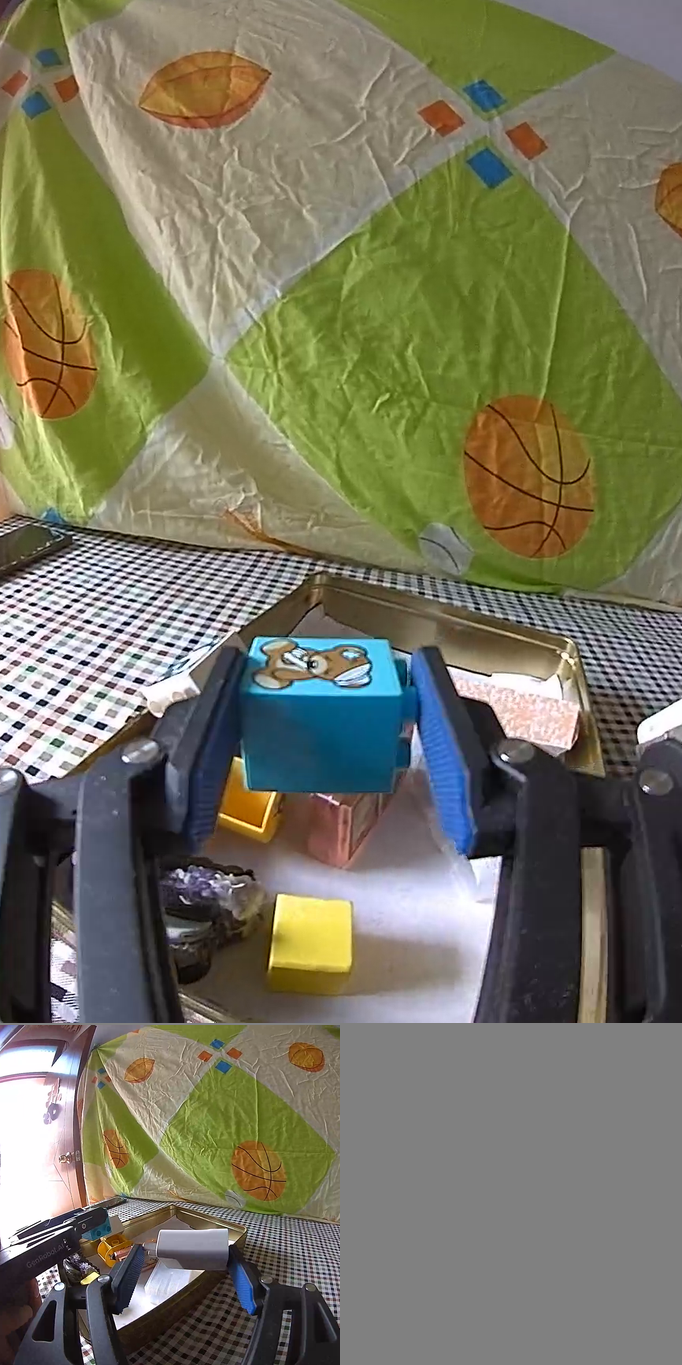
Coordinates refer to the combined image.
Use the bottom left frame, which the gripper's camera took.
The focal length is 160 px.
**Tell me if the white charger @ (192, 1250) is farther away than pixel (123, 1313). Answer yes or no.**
No.

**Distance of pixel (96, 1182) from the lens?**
About 72.0 cm.

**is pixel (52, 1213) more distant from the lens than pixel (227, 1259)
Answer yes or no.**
Yes.

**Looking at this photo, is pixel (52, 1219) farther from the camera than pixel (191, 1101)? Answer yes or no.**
No.

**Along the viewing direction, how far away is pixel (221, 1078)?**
I'd say 34.6 cm.

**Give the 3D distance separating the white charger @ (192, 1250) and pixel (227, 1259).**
roughly 2.4 cm

